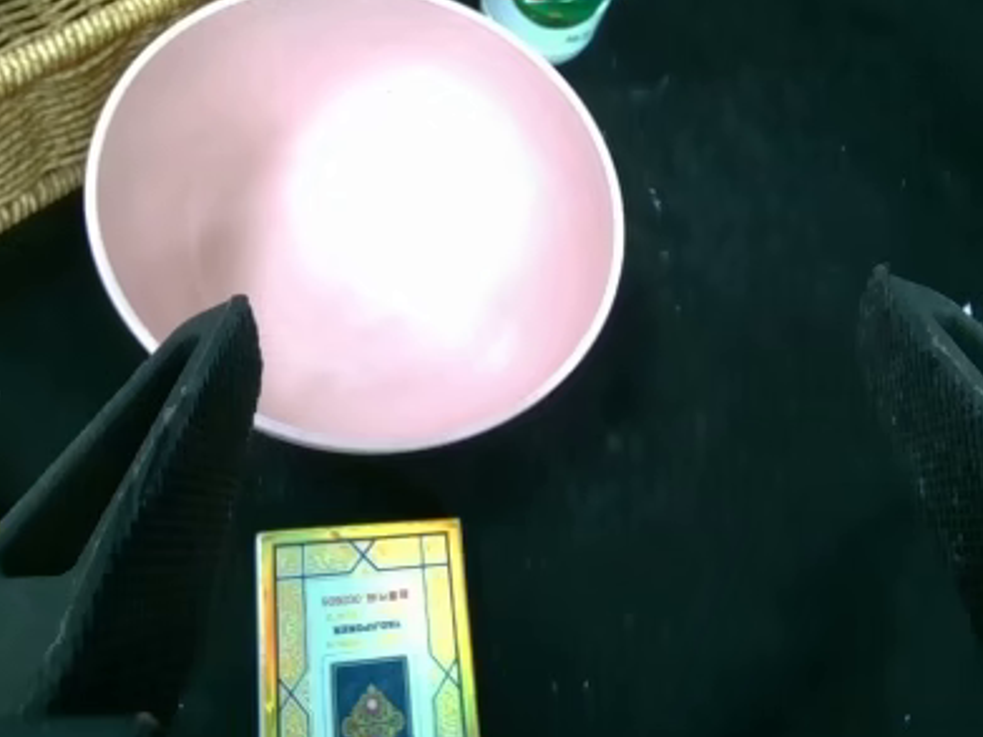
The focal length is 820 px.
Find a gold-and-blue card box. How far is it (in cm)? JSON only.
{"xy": [365, 685], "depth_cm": 22.9}
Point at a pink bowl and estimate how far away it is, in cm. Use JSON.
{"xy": [353, 167], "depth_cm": 28.9}
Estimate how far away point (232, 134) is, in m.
0.26
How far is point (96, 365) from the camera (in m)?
0.26
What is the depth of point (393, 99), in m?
0.28
